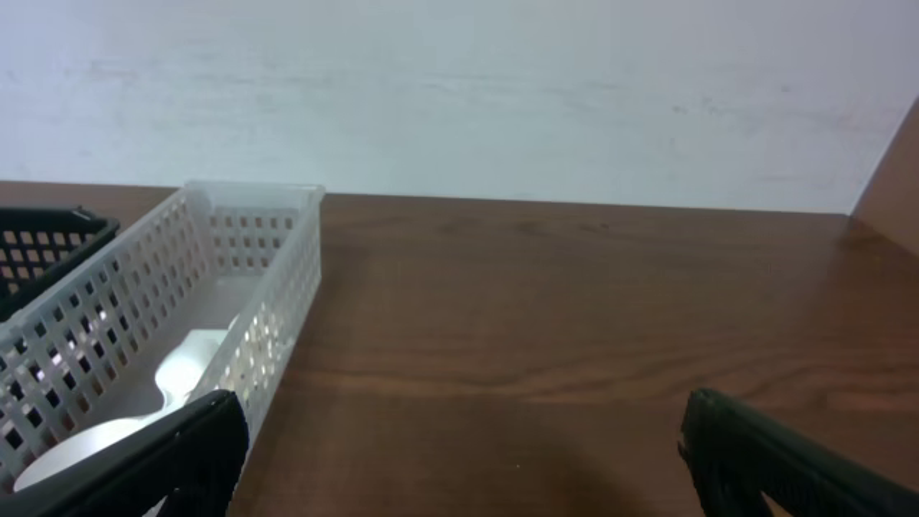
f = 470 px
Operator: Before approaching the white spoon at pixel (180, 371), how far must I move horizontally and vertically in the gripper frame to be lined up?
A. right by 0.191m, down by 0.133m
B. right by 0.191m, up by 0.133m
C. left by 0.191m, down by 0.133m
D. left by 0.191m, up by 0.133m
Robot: C
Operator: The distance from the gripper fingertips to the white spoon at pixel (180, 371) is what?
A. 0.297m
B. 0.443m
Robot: A
